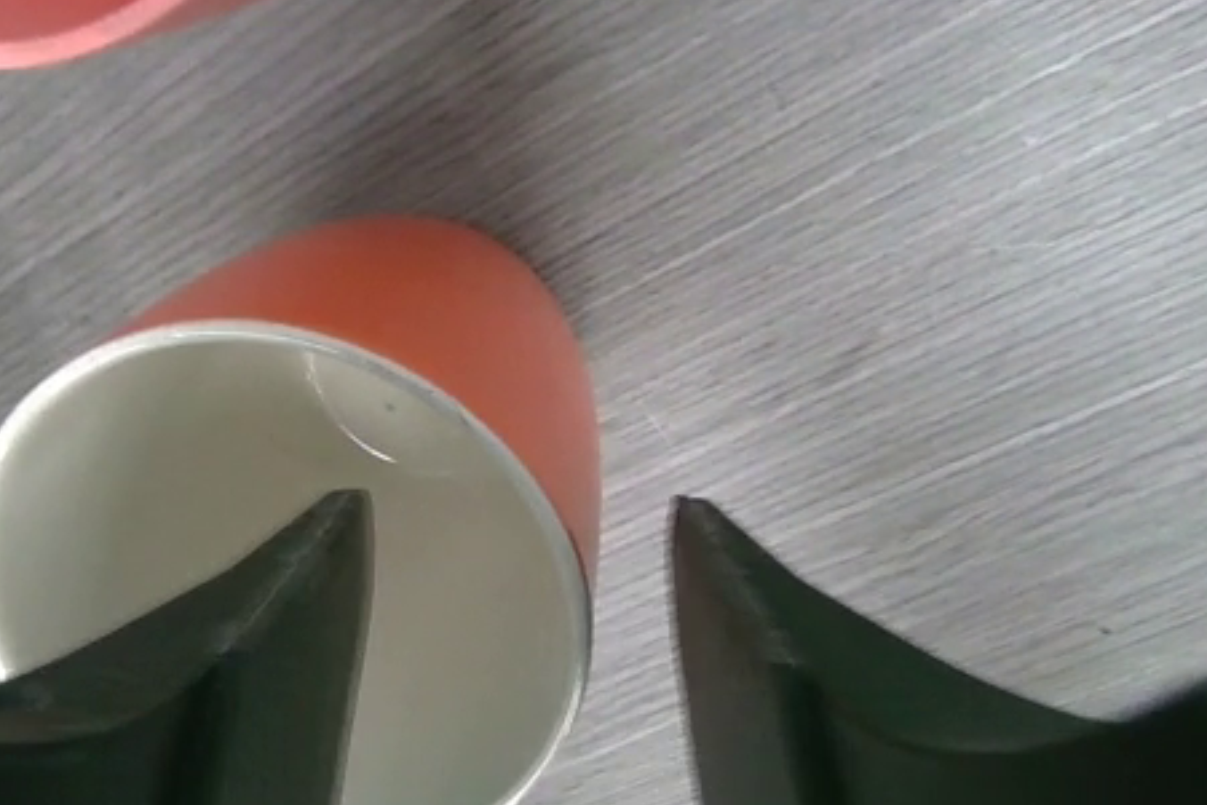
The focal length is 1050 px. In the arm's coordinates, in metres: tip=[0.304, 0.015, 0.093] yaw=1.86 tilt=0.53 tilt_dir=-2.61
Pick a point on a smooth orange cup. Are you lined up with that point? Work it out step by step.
Smooth orange cup: at (389, 357)
Spot straight below the gripper: (574, 342)
Offset right in the picture ≈ -0.012 m
Offset up in the picture ≈ 0.031 m
Picture right, in the arm's axes = (cos(yaw), sin(yaw)) = (cos(1.86), sin(1.86)) = (-0.285, 0.958)
Picture up, in the arm's axes = (-sin(yaw), cos(yaw)) = (-0.958, -0.285)
Move = offset right × picture right + offset up × picture up = -0.012 × (-0.285, 0.958) + 0.031 × (-0.958, -0.285) = (-0.026, -0.020) m
Goal = tip + move = (0.304, 0.015) + (-0.026, -0.020) = (0.278, -0.005) m
Distance to move = √((-0.026)² + (-0.020)²) = 0.033 m
Lined up (within 0.02 m)? 0.033 ≥ 0.02, so no
